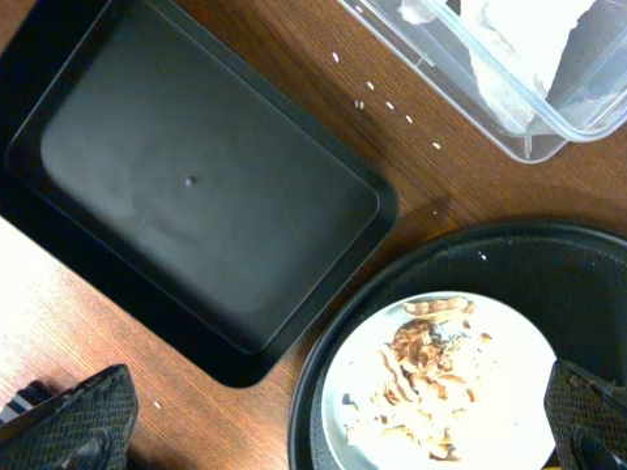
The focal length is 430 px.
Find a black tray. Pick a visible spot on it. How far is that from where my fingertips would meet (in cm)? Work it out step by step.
Where the fingertips would meet: pixel (339, 386), depth ≈ 9.5 cm
Black tray: pixel (129, 145), depth ≈ 32.2 cm
Forward = object depth - fingertip depth = 32.2 - 9.5 = 22.7 cm
Right of the fingertips ≈ -16.3 cm
Down from the fingertips ≈ -10.3 cm
Distance = √(forward² + right² + down²) = √(22.7² + (-16.3)² + (-10.3)²) = 29.8 cm
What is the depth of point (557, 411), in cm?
9.1
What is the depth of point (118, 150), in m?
0.323
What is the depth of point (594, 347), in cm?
33.9
